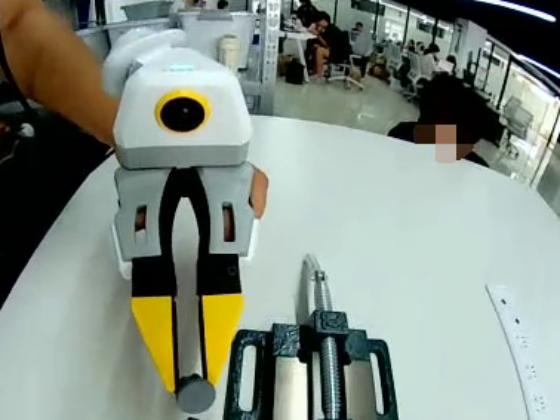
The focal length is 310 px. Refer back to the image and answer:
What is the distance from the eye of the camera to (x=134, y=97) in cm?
13.6

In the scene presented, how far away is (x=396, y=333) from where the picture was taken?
270 millimetres

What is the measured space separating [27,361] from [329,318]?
0.255 m

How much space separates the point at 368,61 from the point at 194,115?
5085 mm

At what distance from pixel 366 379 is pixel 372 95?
172.01 inches

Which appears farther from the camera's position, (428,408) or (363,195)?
(363,195)

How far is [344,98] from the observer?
3585 mm

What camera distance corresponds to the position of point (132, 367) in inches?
7.86

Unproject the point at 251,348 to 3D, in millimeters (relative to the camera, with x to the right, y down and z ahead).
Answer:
(-21, 110, 234)

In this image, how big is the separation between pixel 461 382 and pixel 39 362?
390 mm

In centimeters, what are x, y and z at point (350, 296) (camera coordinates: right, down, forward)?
(7.2, 8.1, 29.8)

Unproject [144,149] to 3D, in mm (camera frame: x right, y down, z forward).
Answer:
(-73, -36, 161)

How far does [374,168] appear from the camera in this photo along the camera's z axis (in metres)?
0.539

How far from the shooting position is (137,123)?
14.7cm

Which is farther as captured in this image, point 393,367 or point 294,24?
point 294,24

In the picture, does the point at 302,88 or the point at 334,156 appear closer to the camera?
the point at 334,156

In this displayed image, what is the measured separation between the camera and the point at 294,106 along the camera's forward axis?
9.913 ft

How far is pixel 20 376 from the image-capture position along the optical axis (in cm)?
16.3

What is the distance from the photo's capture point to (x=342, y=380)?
19.8 cm

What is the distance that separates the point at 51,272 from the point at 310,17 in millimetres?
4680

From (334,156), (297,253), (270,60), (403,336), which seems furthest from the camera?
(270,60)

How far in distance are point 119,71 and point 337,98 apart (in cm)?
369.7

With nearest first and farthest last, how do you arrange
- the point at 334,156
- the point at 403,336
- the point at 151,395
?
1. the point at 151,395
2. the point at 403,336
3. the point at 334,156
